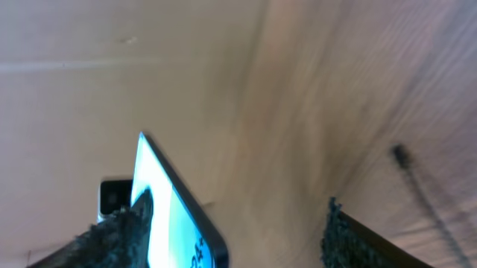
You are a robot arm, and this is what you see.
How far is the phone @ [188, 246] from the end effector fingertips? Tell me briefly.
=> Straight-line range from the fingertips to the phone @ [188, 246]: 3.4cm.
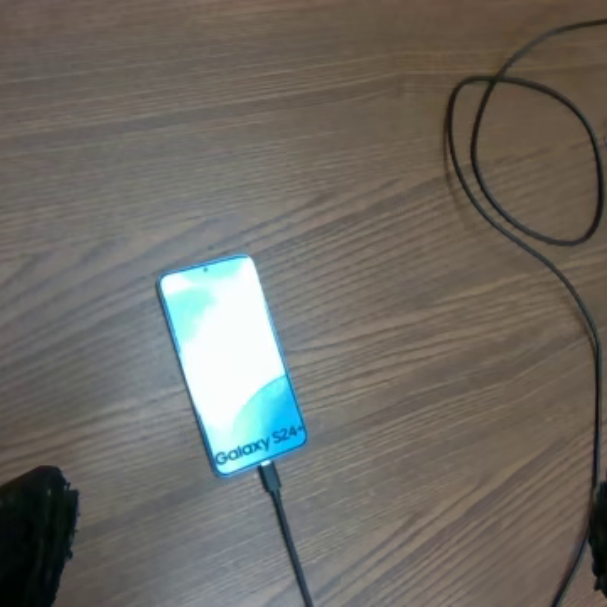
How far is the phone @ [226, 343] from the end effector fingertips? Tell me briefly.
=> Straight-line range from the fingertips to the phone @ [226, 343]: 33.6cm.
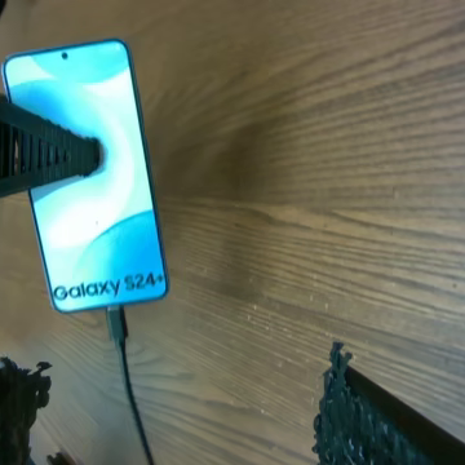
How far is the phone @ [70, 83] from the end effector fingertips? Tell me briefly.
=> Straight-line range from the fingertips to the phone @ [70, 83]: 19.7cm.
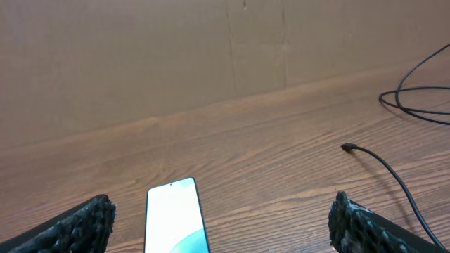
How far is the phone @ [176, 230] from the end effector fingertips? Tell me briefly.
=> Straight-line range from the fingertips to the phone @ [176, 230]: 21.7cm.
